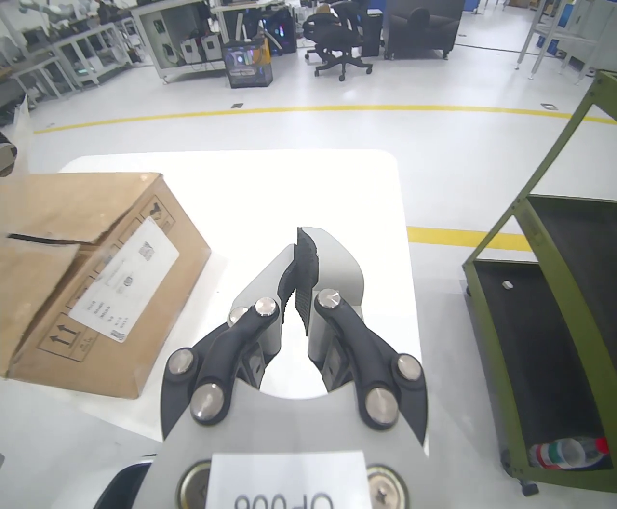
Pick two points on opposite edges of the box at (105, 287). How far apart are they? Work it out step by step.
True span ≈ 27.3 cm
Endpoints: (105, 172), (105, 395)
Span in pixels = 395 − 172 = 223 px
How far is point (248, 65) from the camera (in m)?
2.354
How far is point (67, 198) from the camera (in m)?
0.279
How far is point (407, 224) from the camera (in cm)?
114.1
